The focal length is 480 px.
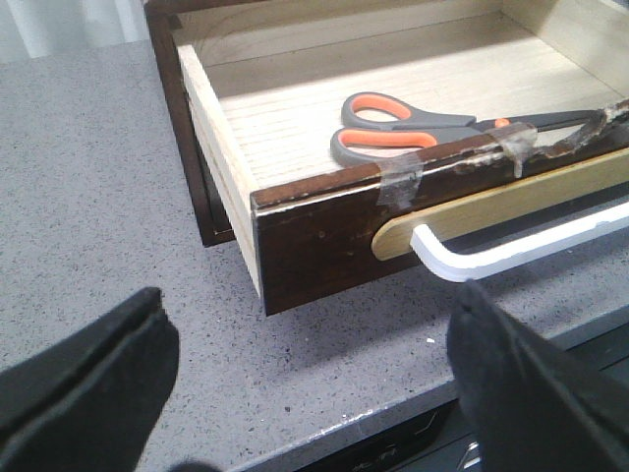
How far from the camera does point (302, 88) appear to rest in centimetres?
36.8

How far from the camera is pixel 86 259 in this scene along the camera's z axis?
41.0 cm

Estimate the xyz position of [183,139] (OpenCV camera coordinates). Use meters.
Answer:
(-0.094, -0.053, 0.344)

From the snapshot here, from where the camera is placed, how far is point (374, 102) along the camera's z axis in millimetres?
346

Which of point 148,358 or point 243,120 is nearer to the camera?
point 148,358

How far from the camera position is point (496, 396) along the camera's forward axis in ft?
0.29

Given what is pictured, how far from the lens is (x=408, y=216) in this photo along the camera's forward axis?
0.22m

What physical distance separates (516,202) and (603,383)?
18.0cm

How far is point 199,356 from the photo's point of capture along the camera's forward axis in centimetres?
34.3

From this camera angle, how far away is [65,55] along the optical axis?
0.68 metres

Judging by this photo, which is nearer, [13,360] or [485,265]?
[485,265]

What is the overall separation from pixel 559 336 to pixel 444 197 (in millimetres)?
201

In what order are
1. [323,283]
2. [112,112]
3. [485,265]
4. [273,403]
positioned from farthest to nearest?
[112,112], [273,403], [323,283], [485,265]

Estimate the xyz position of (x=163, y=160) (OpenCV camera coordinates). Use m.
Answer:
(-0.158, -0.056, 0.504)

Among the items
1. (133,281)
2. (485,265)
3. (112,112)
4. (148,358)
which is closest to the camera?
(148,358)

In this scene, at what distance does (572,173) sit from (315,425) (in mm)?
211

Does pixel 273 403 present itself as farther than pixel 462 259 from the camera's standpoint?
Yes

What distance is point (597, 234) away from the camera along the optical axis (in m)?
0.23

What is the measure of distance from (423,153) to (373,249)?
0.05 metres

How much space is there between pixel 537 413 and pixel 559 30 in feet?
1.35

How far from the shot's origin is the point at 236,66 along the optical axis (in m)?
0.39

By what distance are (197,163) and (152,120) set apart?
0.769 ft

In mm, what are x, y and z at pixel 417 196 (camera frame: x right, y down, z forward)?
(46, -8, 216)
